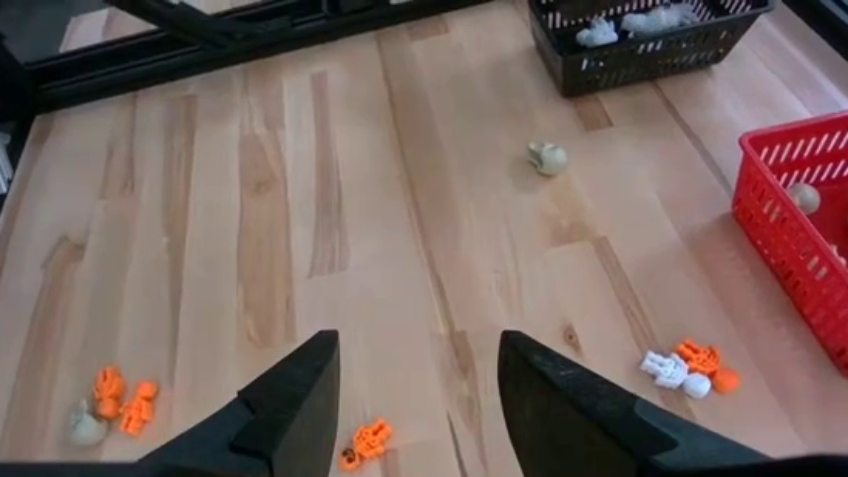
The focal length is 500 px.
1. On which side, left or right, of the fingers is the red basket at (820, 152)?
right
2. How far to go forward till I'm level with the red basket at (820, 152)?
approximately 0.217m
